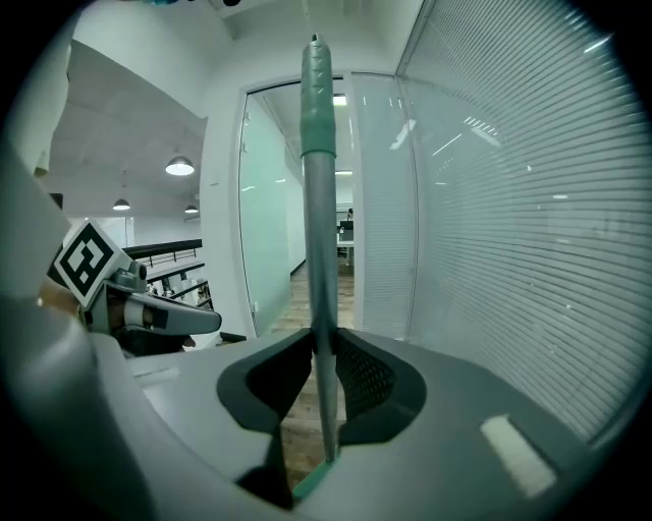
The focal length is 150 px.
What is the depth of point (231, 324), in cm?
118.6
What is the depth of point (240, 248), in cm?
110.2
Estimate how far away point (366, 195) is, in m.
1.01
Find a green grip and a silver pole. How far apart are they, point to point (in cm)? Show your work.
Green grip: at (318, 113), depth ≈ 7.9 cm
Silver pole: at (318, 163), depth ≈ 8.6 cm
Gap across the image ≈ 3.6 cm
Depth gap = 8.6 − 7.9 = 0.7 cm
Distance = √(gap across the image² + depth gap²) = √(3.6² + 0.7²) = 3.7 cm
